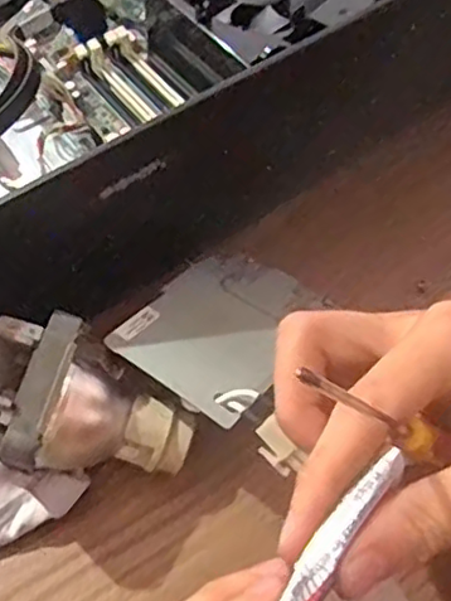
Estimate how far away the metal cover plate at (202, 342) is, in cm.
32.0
